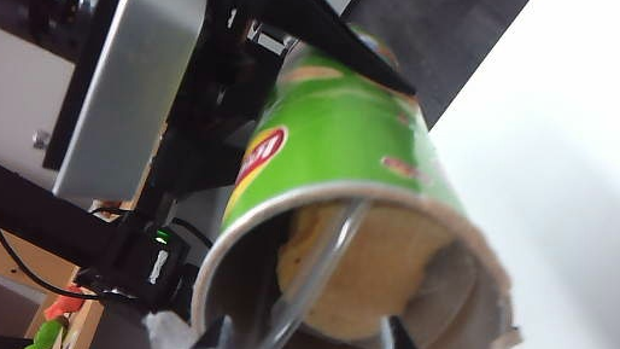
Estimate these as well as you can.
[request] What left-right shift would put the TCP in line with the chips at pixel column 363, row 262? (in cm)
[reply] right by 1.0 centimeters
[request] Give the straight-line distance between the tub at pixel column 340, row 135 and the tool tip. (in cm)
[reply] about 6.2 centimeters
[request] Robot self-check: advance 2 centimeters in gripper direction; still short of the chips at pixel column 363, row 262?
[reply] yes
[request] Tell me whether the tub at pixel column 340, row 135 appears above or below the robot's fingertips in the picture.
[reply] above
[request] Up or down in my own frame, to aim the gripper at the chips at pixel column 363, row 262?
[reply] down
